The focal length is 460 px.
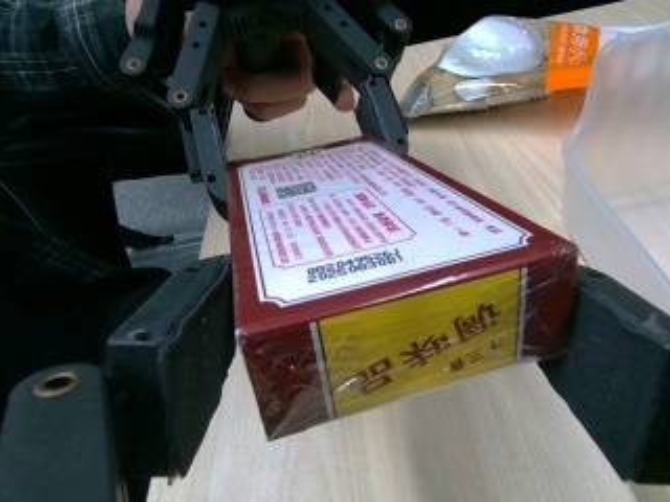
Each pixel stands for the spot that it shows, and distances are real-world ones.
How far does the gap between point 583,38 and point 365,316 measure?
397 mm

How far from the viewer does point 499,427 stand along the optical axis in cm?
18.1

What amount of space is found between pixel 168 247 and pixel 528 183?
1.205 metres

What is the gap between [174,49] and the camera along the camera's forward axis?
18.9 cm

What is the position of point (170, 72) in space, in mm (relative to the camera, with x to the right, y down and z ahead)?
(-68, -74, 189)

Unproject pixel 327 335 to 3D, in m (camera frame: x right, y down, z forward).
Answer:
(-0.001, 0.013, 0.069)

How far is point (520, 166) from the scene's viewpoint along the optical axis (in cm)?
29.8

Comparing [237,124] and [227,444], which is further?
[237,124]

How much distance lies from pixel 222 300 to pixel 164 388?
0.023 meters

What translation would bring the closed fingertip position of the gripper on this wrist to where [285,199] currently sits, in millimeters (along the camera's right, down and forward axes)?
(-23, -20, 5)

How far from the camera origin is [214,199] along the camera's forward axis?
0.161 metres

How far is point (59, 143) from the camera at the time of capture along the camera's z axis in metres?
0.351

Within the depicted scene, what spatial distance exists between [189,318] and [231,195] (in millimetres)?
67

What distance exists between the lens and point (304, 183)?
132mm

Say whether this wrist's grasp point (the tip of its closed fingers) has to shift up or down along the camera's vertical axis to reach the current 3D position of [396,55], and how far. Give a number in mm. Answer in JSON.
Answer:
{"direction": "up", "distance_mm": 90}

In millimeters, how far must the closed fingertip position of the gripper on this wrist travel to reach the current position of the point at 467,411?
107

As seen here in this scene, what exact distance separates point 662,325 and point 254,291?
2.49 inches

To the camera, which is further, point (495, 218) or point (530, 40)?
point (530, 40)

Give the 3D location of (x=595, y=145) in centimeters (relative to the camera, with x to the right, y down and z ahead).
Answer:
(13.4, -5.5, 23.2)

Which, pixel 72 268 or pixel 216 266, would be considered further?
pixel 72 268

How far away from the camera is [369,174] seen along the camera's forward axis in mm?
130

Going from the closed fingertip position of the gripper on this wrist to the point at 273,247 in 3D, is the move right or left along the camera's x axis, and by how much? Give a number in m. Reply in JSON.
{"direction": "left", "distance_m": 0.022}

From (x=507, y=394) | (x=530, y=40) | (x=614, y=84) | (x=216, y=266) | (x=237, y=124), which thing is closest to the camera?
(x=216, y=266)

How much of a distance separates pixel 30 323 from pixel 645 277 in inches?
15.53

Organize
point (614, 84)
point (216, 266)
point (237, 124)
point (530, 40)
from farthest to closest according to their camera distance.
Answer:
point (237, 124) → point (530, 40) → point (614, 84) → point (216, 266)

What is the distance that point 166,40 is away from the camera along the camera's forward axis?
0.604ft

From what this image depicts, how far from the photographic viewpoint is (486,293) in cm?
7.3
